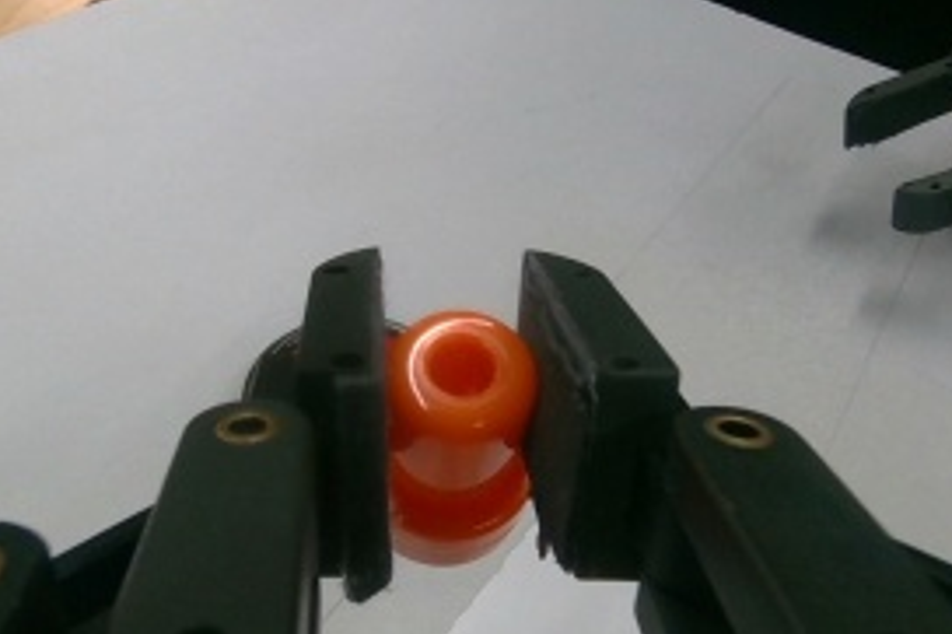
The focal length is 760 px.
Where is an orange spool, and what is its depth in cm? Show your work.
Position in the image: (463, 380)
Edge pixels: (462, 313), (462, 562)
Size in pixels = 562 - 313 = 249 px
Actual size ≈ 3.5 cm
Distance from the camera = focal length × actual size / size in pixels = 760 × 3.5 / 249 = 10.7 cm
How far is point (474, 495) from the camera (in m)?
0.10
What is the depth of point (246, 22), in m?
0.38
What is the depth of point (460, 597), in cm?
20.3
